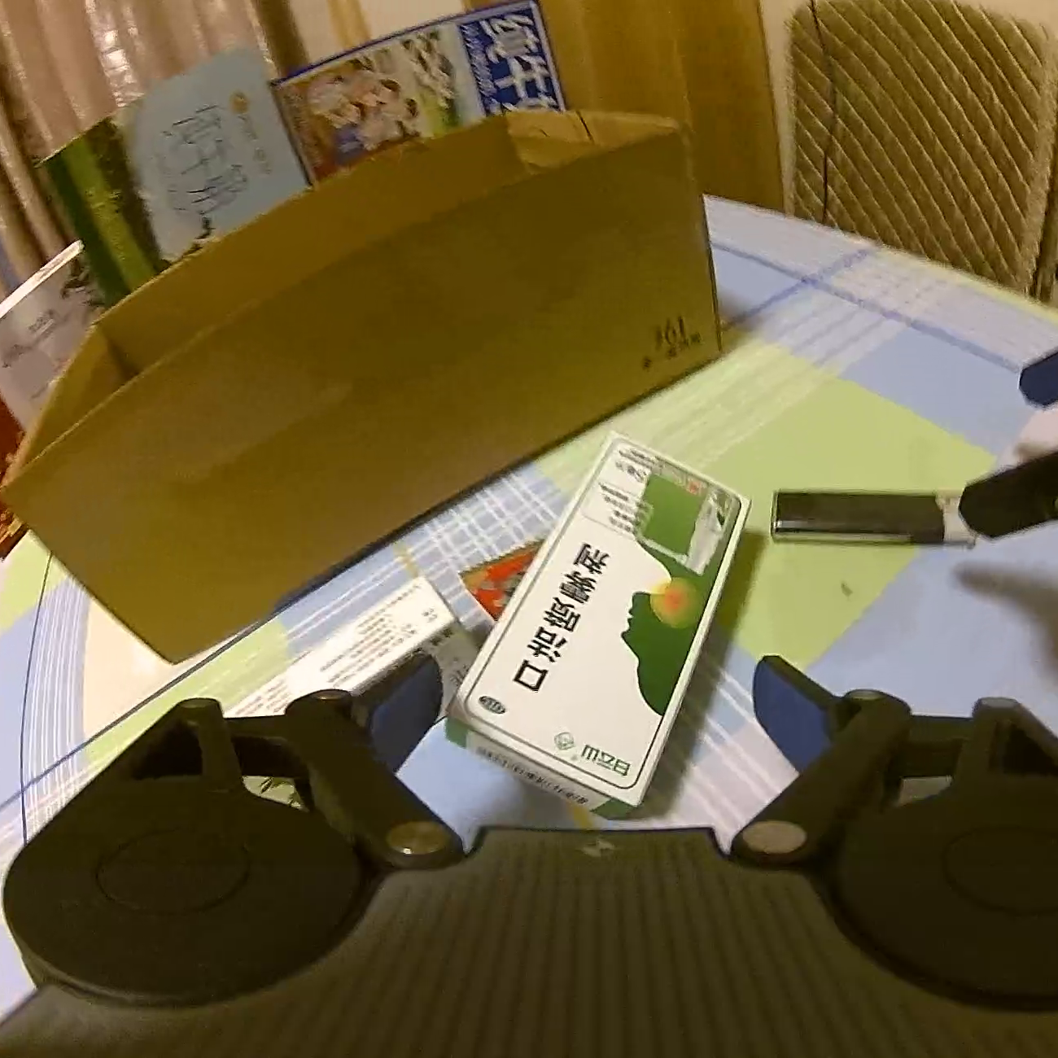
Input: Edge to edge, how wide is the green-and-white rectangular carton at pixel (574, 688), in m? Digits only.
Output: 0.055
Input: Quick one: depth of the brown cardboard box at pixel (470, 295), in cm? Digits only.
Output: 22.5
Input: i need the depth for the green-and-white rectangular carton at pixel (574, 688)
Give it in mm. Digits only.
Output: 157
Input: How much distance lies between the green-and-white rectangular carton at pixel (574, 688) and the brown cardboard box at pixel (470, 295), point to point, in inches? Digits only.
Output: 6.1
